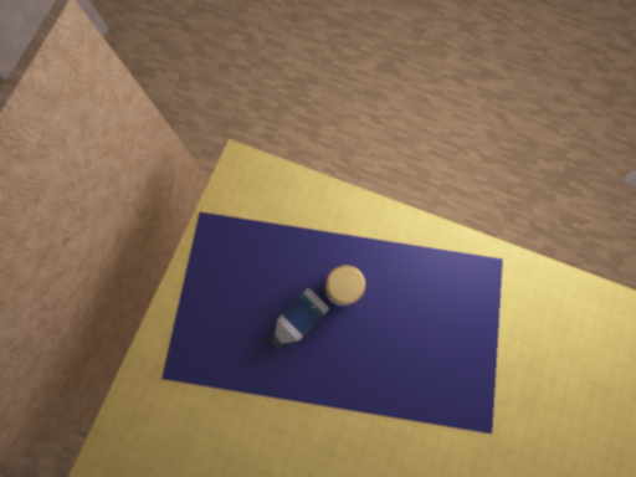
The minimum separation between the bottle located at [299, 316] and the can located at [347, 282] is 0.016 m.
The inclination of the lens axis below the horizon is 78°.
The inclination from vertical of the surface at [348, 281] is 90°.
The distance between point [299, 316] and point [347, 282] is 0.121 m.
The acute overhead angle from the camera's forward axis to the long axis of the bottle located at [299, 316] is 43°.
